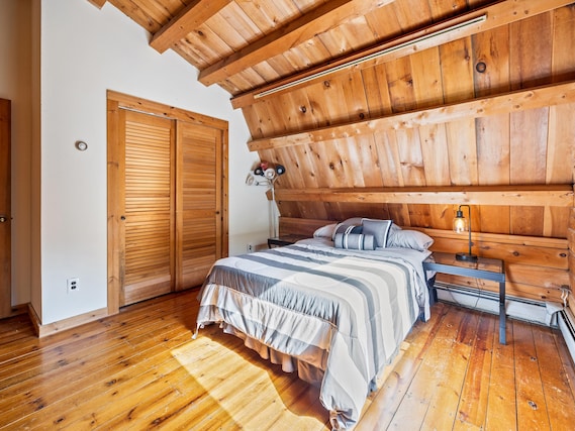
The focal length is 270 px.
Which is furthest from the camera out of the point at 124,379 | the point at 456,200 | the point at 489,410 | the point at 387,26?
the point at 456,200

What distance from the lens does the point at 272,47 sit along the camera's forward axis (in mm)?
2636

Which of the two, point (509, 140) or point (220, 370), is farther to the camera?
point (509, 140)

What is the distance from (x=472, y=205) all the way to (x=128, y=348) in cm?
343

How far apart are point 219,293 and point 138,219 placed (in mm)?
1481

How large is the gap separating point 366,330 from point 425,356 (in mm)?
848

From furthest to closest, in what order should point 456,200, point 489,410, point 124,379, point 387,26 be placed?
point 456,200
point 387,26
point 124,379
point 489,410

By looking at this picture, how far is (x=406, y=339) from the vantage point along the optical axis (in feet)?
7.45

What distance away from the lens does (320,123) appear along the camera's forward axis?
3.24m

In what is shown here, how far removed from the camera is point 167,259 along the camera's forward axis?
3.34m

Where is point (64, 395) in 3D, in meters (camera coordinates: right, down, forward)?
(-1.36, 1.10, 1.72)

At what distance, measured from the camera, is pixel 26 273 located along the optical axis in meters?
2.92

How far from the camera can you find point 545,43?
182 cm

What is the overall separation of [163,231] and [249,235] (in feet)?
4.29

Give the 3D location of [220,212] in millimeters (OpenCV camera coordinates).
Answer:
(-924, -42, 3834)

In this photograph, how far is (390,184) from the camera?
3.18 metres

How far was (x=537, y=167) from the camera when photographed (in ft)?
7.42

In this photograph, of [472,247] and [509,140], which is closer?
[509,140]

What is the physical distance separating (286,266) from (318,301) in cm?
63

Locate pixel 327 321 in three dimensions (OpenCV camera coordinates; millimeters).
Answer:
(234, 609, 1545)

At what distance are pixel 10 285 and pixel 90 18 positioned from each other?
2.70m

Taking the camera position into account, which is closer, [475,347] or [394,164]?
[475,347]

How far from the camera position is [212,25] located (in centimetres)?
273
